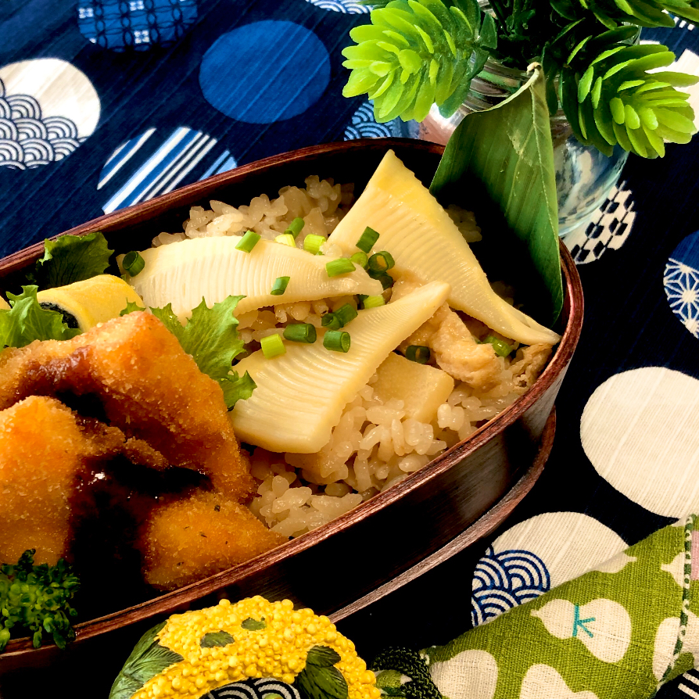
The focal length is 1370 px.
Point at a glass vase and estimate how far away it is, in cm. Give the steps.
Position in the image: (568, 152)
Edge pixels: (467, 97), (611, 194)
Span in pixels = √((611 - 467)² + (194 - 97)²) = 174 px
Actual span ≈ 4.4 cm
Depth = focal length × actual span / span in pixels = 1370 × 4.4 / 174 = 34.6 cm
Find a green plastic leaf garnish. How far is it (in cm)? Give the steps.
Position in the image: (514, 174)
Edge pixels: (485, 73), (558, 315)
Span in pixels = √((558 - 485)² + (315 - 73)²) = 253 px
Actual span ≈ 6.0 cm
Depth = focal length × actual span / span in pixels = 1370 × 6.0 / 253 = 32.5 cm
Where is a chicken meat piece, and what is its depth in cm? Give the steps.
Position in the image: (146, 396)
Edge pixels: (44, 341), (253, 482)
Span in pixels = √((253 - 44)² + (482 - 341)²) = 252 px
Actual span ≈ 5.3 cm
Depth = focal length × actual span / span in pixels = 1370 × 5.3 / 252 = 28.8 cm
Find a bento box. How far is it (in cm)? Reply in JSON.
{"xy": [281, 569], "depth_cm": 28.9}
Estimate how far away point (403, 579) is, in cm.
32.2
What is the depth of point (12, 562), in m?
0.284
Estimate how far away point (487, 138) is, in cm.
32.2
